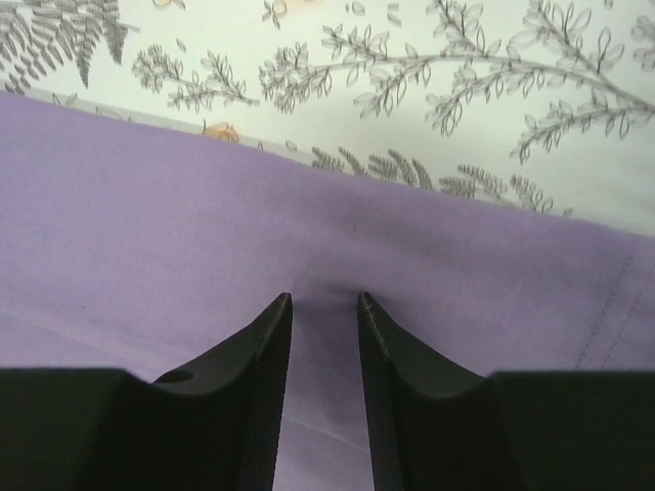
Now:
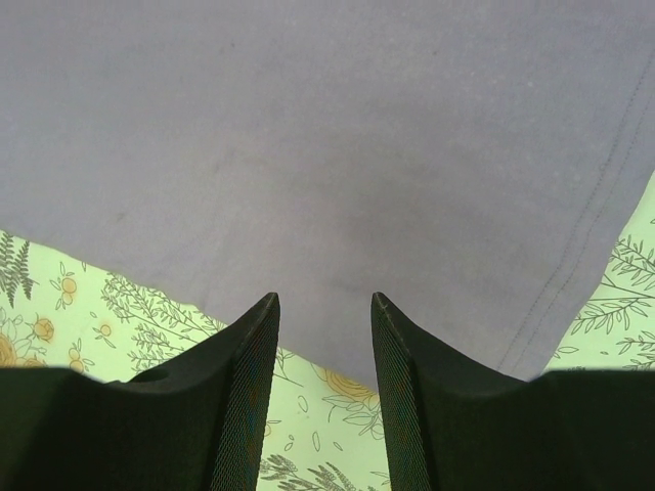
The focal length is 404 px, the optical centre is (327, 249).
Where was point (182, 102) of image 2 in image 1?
out of view
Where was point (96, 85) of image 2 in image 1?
out of view
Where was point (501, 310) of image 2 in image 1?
out of view
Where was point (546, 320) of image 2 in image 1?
out of view
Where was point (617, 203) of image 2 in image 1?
out of view
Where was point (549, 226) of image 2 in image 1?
out of view
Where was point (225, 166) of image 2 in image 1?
out of view
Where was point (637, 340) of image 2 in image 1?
out of view
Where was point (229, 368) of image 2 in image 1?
on the gripper
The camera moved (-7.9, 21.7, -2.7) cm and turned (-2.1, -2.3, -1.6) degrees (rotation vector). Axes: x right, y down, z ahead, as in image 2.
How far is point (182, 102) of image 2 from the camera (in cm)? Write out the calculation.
In image 1: out of view, so can't triangulate
Depth ~ 24.6 cm
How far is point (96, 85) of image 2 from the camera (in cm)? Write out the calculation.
In image 1: out of view, so can't triangulate
Depth ~ 26.2 cm
